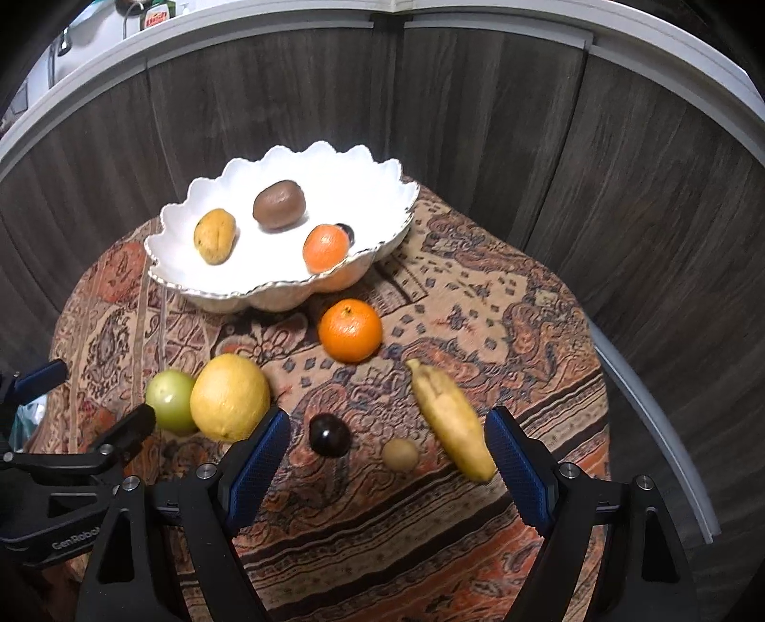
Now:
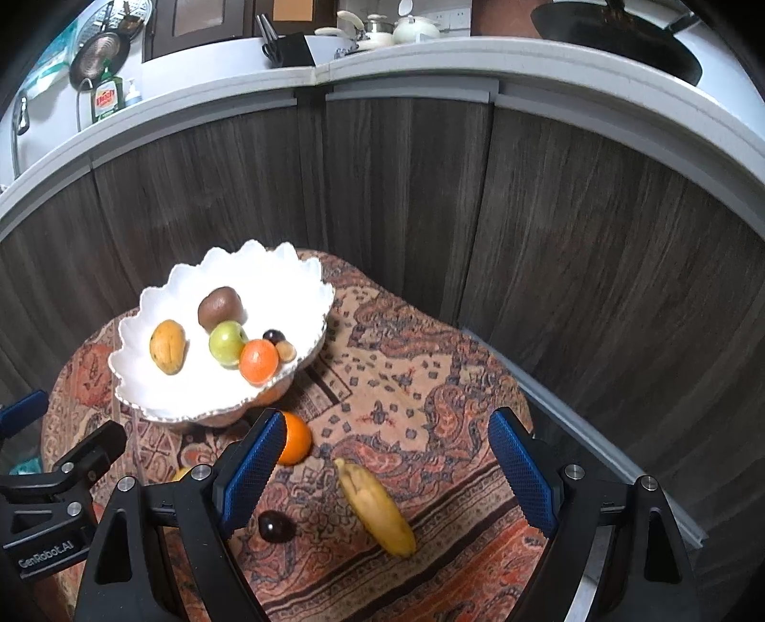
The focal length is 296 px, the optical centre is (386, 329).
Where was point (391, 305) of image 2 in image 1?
[464, 222]
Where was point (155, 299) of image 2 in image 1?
[205, 190]
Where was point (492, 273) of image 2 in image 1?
[569, 208]
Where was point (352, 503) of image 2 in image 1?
[427, 410]
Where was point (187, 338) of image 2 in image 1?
[237, 229]
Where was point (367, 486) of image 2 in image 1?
[449, 390]
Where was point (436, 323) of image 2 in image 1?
[509, 246]
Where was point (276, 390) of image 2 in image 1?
[348, 273]
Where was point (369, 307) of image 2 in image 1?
[442, 220]
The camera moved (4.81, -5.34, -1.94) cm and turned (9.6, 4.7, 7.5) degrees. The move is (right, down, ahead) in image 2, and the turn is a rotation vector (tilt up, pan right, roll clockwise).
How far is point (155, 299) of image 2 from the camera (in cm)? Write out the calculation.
Match in image 1: (205, 190)
Lens distortion: too large to triangulate
Depth by eye ≈ 31.5 cm
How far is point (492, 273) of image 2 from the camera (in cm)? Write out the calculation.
Match in image 1: (569, 208)
Lens distortion: too large to triangulate
Depth by eye ≈ 34.5 cm
